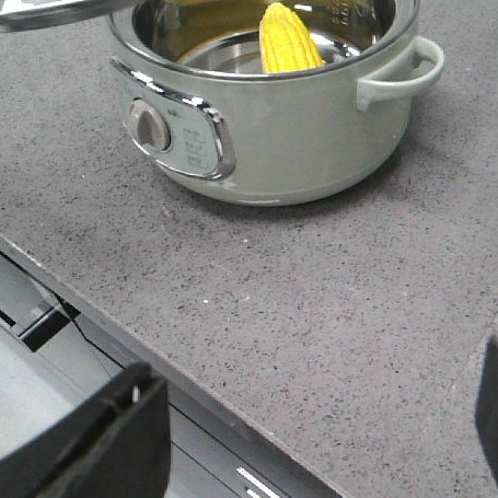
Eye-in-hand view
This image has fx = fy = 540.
To point right at the corn, I need to shift two centimetres to the left and seven centimetres up.
To grasp the pot handle, the jaws have to slide right.
The up/down move of the end effector in its own frame that lines it up with the pot handle is four centimetres up.
Counting only the direction the gripper points, the corn is ahead of the jaw tips by thirty-seven centimetres.
